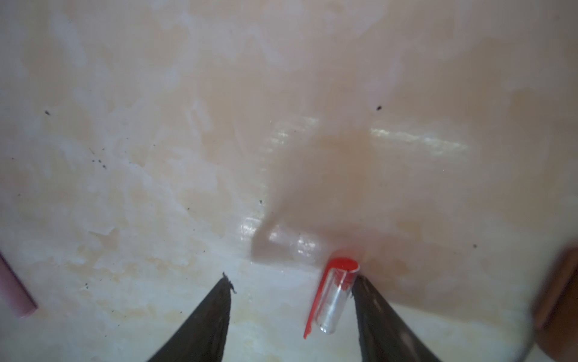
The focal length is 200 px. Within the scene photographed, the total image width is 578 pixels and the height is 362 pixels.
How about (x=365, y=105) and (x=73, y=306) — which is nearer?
(x=365, y=105)

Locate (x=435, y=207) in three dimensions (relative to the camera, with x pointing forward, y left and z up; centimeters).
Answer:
(8.0, -5.6, -1.3)

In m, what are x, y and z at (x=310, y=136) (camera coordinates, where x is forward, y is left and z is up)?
(0.085, -0.008, 0.014)

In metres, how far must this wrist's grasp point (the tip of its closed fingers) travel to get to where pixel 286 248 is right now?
0.016

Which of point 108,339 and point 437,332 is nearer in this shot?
point 437,332

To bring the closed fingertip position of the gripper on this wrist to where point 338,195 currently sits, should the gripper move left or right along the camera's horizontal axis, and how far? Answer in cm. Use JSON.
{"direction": "right", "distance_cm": 2.1}

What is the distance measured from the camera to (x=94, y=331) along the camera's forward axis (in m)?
0.166

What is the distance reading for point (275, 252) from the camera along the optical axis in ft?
0.340

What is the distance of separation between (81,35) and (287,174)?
0.122 m

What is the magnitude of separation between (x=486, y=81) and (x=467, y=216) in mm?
45

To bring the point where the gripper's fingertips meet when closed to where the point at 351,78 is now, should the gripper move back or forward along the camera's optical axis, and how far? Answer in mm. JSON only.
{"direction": "back", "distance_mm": 18}

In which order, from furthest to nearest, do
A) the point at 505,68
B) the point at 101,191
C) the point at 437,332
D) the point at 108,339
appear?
the point at 108,339 > the point at 101,191 > the point at 437,332 > the point at 505,68

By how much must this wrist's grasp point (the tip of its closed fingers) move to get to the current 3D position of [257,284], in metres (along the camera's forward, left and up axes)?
(0.017, 0.018, -0.007)

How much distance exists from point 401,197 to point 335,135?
0.035 meters

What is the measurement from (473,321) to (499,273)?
0.078 ft

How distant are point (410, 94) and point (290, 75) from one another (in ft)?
0.148

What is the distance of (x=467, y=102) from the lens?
0.227 ft

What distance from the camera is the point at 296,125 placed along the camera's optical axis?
85 millimetres

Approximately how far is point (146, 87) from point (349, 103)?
97mm

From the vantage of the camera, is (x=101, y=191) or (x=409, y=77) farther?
(x=101, y=191)

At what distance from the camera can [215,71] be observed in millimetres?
88

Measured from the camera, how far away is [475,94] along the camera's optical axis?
68 millimetres

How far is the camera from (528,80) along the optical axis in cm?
6.4

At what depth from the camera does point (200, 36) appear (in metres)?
0.086

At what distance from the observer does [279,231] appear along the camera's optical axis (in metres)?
0.100

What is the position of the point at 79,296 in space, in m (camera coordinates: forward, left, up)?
(0.159, 0.167, -0.091)

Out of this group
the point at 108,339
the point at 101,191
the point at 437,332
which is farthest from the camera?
the point at 108,339
